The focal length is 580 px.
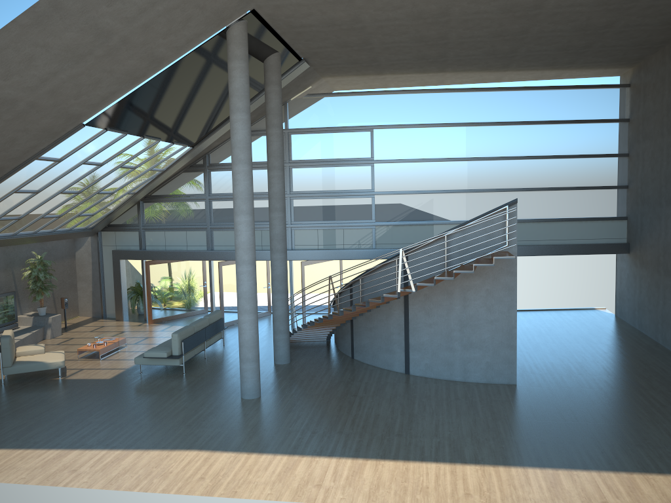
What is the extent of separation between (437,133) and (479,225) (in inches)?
230

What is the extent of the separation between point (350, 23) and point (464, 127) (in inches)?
241

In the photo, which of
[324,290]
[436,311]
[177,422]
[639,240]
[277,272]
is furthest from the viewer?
[324,290]

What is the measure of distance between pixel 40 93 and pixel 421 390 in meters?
8.41

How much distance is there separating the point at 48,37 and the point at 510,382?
9.81 metres

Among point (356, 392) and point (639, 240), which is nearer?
point (356, 392)

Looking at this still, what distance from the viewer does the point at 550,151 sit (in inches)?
648

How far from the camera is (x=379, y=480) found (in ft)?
25.1

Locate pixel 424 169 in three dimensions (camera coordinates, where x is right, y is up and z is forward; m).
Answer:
(2.52, 2.33, 16.47)

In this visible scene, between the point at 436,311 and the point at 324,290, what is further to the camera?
the point at 324,290

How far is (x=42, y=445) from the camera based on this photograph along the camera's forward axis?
9.06 metres

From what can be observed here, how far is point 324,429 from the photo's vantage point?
9.41 meters

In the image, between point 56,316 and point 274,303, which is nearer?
point 274,303

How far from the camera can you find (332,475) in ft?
25.7

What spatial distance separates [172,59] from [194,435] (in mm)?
6547

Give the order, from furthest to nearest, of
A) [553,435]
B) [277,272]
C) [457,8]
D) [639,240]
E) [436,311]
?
[639,240], [277,272], [436,311], [457,8], [553,435]

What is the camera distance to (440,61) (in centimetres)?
1467

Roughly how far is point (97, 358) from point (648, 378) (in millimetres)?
12277

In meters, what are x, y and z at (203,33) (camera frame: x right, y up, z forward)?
(-2.31, 3.81, 10.17)

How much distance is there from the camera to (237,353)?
14.2 metres

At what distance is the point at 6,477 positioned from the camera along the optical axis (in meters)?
7.99

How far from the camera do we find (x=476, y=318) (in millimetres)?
11445

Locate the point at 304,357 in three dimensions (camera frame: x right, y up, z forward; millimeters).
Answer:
(-738, -2508, 13770)
